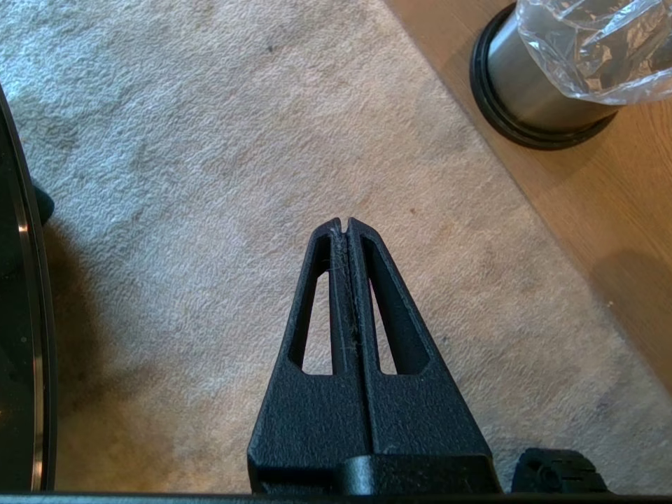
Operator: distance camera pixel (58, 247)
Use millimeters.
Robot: 624 millimeters
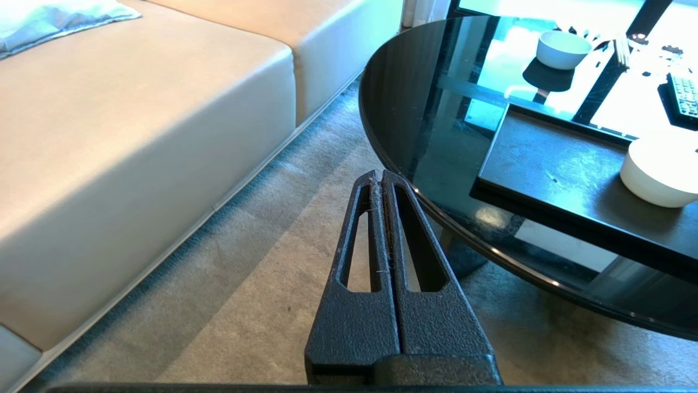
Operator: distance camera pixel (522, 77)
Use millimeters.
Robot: 785 millimeters
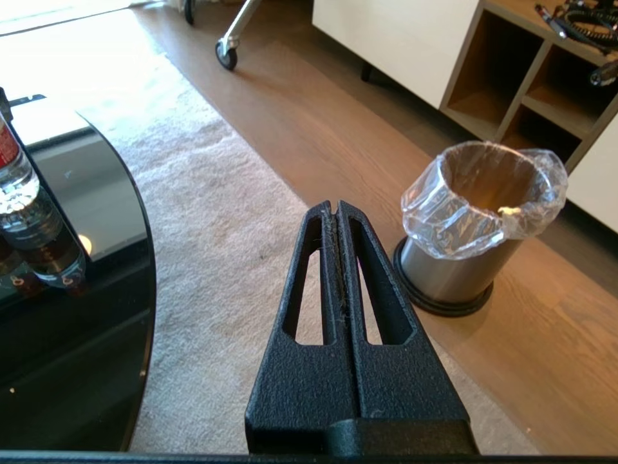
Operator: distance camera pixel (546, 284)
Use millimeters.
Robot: 974 millimeters
